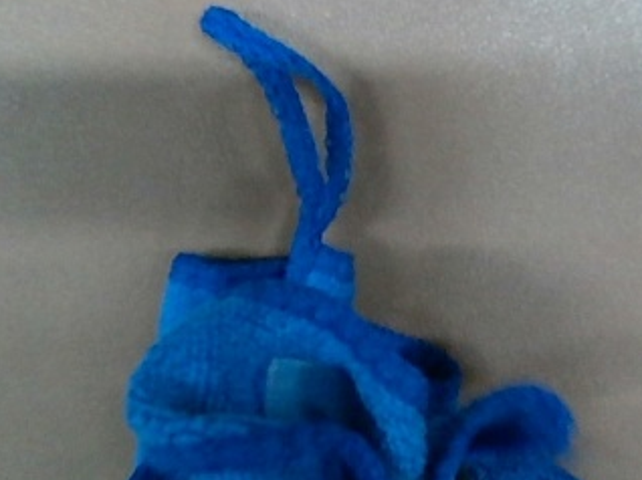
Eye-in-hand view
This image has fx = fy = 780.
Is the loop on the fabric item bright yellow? No, it's blue.
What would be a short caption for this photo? Blue cloth with a hanging loop
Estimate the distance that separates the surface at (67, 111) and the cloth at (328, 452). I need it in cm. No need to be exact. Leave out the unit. 8
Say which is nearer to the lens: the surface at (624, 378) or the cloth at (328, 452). cloth at (328, 452)
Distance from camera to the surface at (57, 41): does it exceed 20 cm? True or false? False
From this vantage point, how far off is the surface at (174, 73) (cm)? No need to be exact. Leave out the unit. 14
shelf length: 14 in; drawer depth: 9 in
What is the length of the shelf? 14 in
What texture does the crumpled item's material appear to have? Soft and fuzzy, like terry cloth
